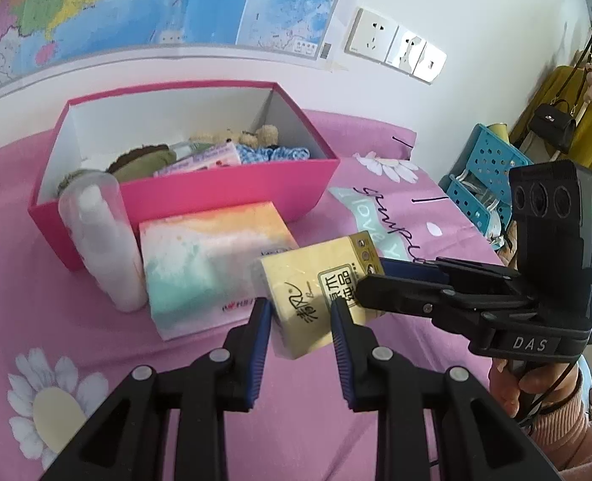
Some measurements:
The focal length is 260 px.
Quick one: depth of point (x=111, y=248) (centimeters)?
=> The distance between the lens and point (x=111, y=248) is 13.6 centimeters.
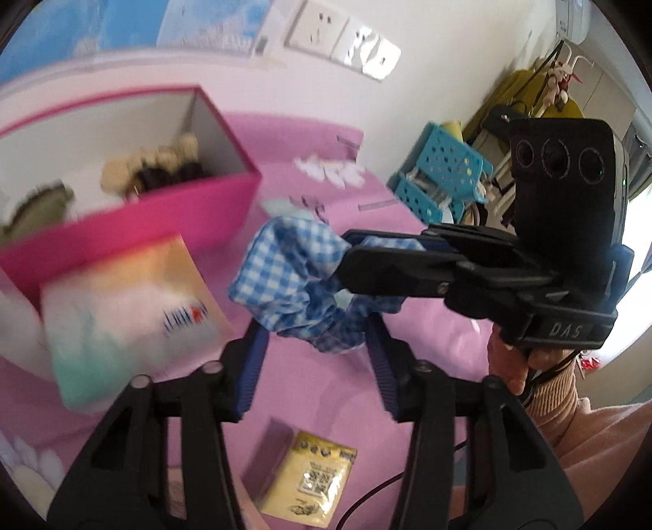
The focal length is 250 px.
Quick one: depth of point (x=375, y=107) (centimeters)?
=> The distance between the lens and point (x=375, y=107) is 48.4 centimeters.
